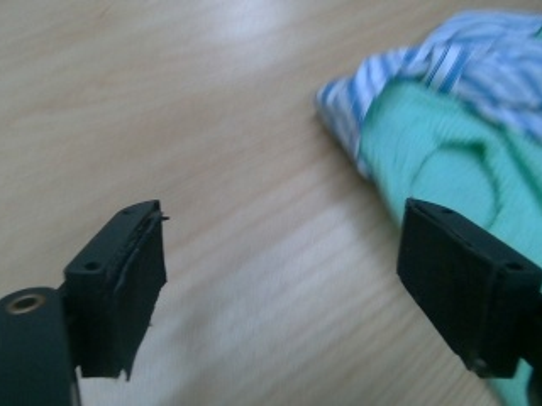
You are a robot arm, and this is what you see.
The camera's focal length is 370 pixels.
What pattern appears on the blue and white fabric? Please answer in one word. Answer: Stripes
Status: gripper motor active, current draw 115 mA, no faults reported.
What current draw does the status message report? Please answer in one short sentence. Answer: The reported current draw is 115 mA.
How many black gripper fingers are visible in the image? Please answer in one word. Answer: Two
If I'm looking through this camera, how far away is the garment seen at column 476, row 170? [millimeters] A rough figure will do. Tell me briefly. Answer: 165mm.
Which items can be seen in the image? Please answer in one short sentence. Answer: The image shows a green cloth, a blue and white cloth, a wooden surface and a black gripper.
